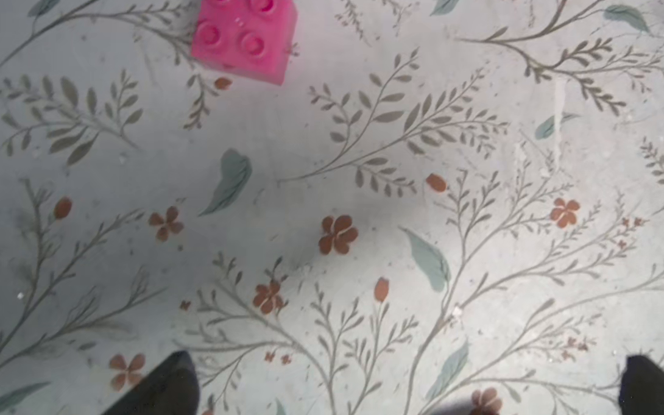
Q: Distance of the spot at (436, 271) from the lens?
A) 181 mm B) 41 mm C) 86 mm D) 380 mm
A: A
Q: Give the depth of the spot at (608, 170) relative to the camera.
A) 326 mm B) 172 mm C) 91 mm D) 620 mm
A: B
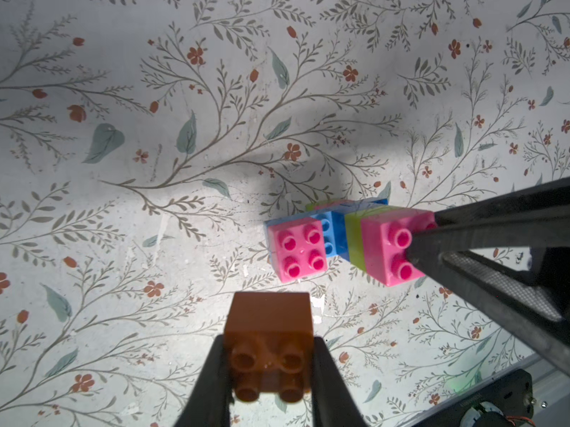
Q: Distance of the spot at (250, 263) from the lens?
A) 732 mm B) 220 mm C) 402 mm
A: B
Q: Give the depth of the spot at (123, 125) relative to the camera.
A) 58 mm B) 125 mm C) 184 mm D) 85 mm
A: C
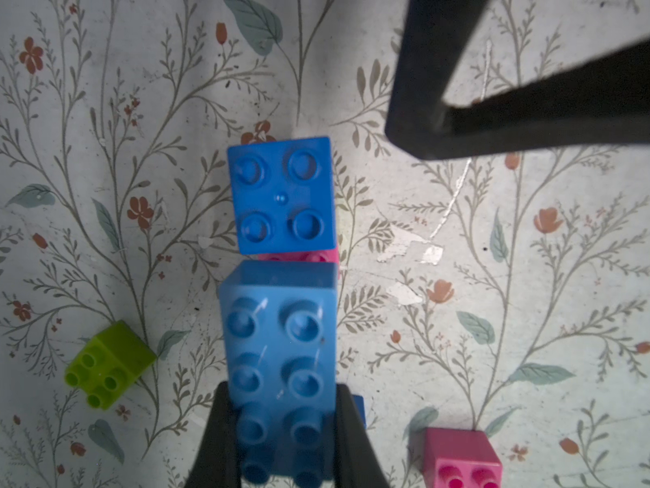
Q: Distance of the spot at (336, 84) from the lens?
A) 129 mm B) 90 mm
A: A
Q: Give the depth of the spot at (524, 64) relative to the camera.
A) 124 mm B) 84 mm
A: A
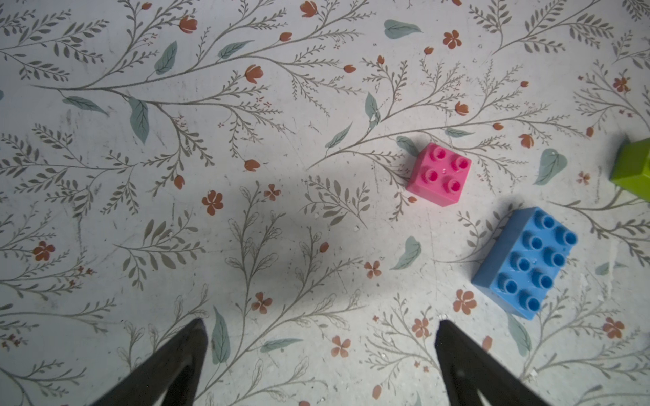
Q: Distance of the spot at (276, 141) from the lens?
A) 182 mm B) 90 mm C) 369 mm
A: A
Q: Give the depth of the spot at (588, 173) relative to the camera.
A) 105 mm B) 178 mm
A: B
